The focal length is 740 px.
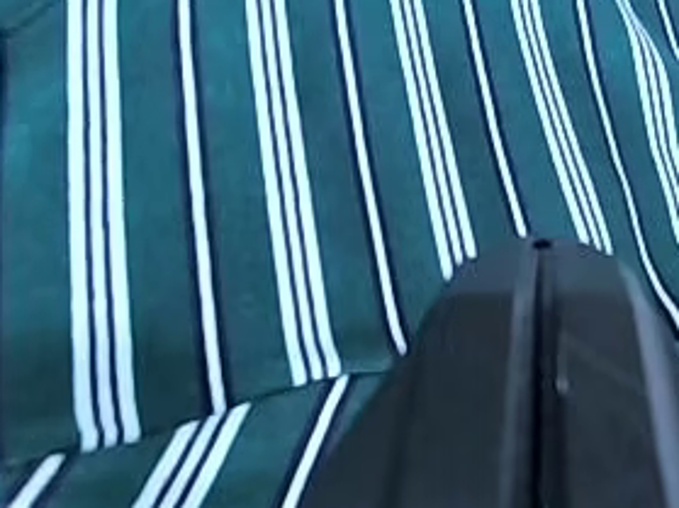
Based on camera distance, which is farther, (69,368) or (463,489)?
(69,368)

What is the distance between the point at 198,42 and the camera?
0.598 ft

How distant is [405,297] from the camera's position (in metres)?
0.171

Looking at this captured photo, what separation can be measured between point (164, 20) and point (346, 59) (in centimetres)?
4.4

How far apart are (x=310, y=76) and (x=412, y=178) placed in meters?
0.036

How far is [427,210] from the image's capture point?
7.08 inches

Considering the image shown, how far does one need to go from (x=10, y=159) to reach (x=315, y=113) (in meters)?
0.064

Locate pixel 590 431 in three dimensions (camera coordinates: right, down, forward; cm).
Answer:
(2.2, 1.6, 6.5)

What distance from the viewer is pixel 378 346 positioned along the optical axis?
0.166m

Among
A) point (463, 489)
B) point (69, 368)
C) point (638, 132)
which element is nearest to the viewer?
point (463, 489)

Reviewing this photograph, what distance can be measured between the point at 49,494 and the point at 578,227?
0.129 m

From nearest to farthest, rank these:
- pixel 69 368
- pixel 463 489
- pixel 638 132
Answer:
pixel 463 489
pixel 69 368
pixel 638 132

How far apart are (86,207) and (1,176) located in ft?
0.054

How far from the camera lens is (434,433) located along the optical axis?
0.224ft

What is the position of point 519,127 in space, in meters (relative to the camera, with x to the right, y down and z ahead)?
(0.049, -0.034, 0.195)

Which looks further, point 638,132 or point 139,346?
point 638,132

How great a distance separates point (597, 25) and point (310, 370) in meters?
0.139

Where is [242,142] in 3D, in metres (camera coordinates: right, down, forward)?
(-0.022, -0.026, 0.175)

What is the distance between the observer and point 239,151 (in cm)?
17.4

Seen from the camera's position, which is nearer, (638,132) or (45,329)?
(45,329)

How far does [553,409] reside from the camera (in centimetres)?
6.7

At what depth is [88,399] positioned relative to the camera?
0.148 m

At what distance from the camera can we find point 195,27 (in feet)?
0.603
